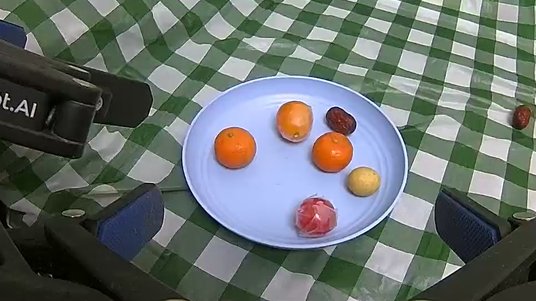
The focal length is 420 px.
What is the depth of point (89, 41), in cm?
37.4
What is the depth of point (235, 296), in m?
0.28
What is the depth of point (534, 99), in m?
0.47
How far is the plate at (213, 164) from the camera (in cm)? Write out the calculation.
Real span ≈ 20.0 cm
Edges: (181, 162), (408, 162)
Apparent span = 408 - 181 = 227 px
Distance from the camera = focal length * real span / apparent span = 420 * 20.0 / 227 = 37.0 cm
